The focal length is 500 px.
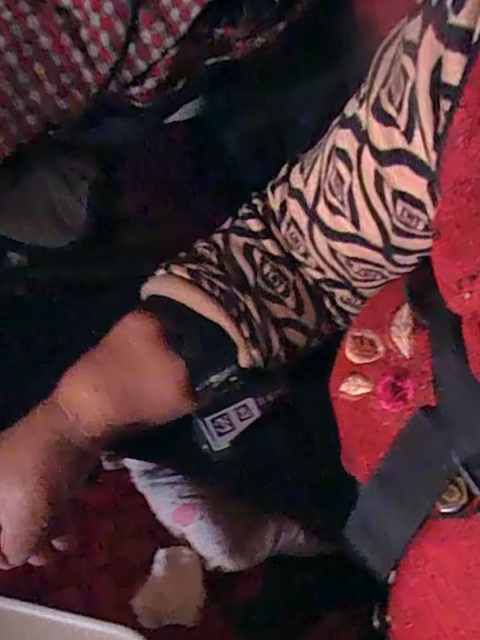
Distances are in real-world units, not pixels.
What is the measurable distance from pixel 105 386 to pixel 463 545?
0.715 feet

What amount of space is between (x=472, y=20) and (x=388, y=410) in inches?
6.27

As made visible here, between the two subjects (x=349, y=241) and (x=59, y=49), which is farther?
(x=59, y=49)

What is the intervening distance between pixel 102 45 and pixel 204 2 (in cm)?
11.0

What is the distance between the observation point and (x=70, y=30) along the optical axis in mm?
542

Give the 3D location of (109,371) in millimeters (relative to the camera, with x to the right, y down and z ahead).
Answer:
(-81, 34, 310)

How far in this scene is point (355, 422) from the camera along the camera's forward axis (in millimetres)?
272

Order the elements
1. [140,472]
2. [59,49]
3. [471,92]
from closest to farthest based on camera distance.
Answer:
[471,92] → [140,472] → [59,49]

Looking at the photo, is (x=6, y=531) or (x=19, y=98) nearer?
(x=6, y=531)

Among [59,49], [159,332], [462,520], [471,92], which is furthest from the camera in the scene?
[59,49]

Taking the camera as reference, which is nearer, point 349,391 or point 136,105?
point 349,391

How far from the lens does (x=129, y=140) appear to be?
56.5 cm

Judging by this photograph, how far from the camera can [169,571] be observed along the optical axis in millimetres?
356

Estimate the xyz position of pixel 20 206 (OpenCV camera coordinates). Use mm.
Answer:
(-238, -118, 572)

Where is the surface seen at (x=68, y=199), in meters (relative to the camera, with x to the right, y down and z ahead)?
(-0.189, -0.128, 0.583)

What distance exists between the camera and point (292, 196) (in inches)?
12.75

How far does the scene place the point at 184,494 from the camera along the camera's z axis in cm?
38.5

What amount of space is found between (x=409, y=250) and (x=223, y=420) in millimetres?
147

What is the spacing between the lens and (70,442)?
0.302 m

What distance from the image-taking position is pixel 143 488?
40.4 cm

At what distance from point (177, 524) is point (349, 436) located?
18.2 cm

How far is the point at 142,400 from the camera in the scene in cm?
31.3

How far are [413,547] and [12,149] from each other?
53.6cm
